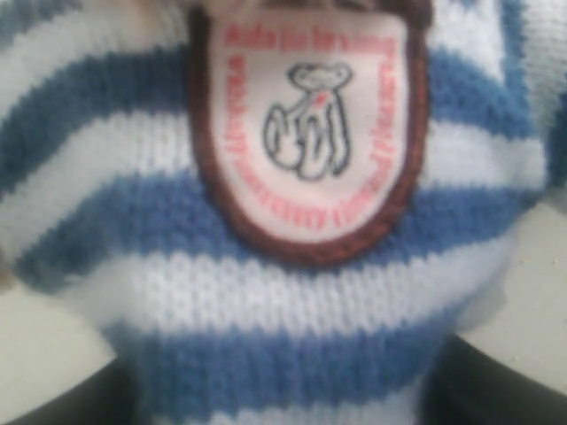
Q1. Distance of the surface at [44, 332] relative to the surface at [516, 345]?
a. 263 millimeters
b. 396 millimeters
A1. a. 263 millimeters

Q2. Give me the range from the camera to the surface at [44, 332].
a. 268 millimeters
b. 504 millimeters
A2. a. 268 millimeters

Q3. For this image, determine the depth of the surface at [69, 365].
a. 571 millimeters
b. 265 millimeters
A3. b. 265 millimeters

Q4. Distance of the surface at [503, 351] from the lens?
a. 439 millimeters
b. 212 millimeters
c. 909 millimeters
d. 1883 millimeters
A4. b. 212 millimeters

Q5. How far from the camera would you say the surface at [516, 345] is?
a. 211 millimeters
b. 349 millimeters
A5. a. 211 millimeters

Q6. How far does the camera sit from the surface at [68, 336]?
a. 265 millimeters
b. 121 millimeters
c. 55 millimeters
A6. a. 265 millimeters

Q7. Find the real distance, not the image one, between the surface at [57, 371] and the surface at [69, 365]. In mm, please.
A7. 10 millimeters

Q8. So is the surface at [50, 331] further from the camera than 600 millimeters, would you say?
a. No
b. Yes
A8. a. No

